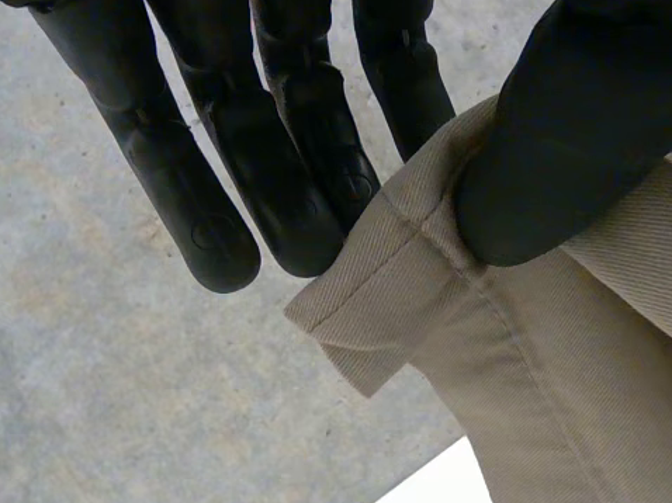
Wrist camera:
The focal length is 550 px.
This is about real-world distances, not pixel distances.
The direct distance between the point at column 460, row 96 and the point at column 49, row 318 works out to 550 millimetres.
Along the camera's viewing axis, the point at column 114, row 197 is 644 millimetres out.
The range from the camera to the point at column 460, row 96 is 699 millimetres.
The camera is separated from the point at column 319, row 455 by 638 millimetres.
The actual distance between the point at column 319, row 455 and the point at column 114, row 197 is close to 379 millimetres.
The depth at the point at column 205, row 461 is 625 millimetres.
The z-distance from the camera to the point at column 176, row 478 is 620 millimetres.
